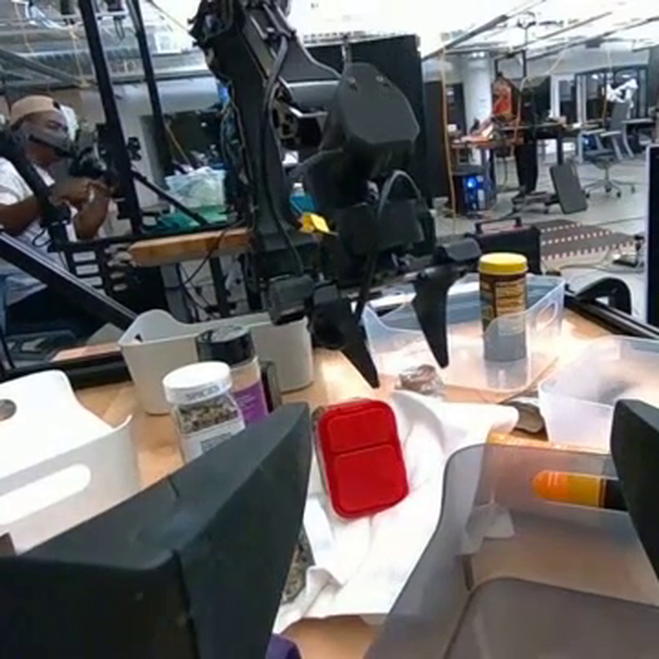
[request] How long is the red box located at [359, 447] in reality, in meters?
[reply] Maybe 0.070 meters.
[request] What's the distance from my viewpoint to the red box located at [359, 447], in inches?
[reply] Roughly 14.1 inches.
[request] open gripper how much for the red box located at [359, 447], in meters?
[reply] My estimate is 0.049 meters.
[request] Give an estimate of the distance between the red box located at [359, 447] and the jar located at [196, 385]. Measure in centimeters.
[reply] I'd say 12.2 centimeters.
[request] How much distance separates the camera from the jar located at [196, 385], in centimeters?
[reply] It's roughly 39.6 centimeters from the lens.
